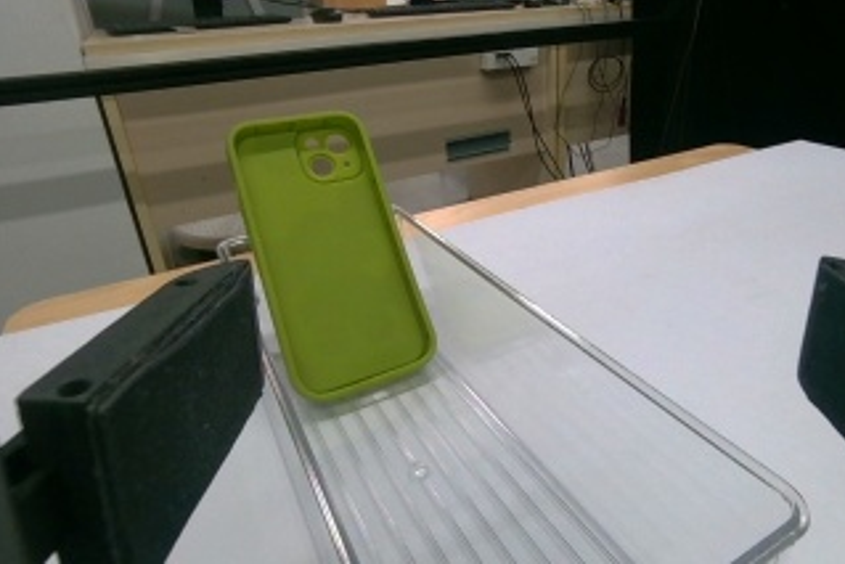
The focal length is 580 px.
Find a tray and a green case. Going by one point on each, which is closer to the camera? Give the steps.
Tray: pixel (517, 456), depth ≈ 24.8 cm
Green case: pixel (356, 332), depth ≈ 29.8 cm
Compare the depths: 24.8 < 29.8
Closer to the camera: tray
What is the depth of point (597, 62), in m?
1.762
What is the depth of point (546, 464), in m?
0.245
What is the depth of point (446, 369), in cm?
30.8
